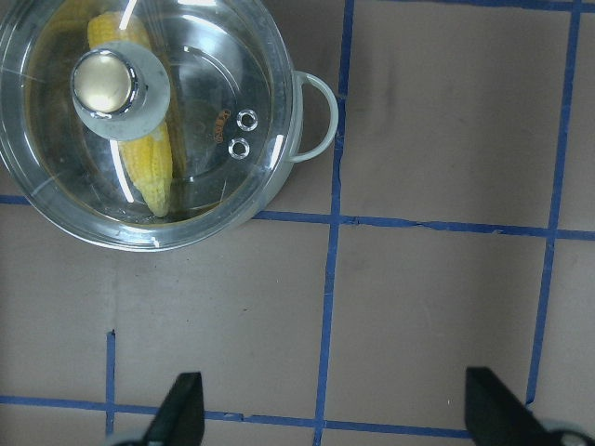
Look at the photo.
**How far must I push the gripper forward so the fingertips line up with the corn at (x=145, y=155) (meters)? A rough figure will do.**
Still 0.23 m.

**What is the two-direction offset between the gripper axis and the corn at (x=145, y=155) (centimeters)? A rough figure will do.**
Move the gripper 15 cm left and 10 cm up.

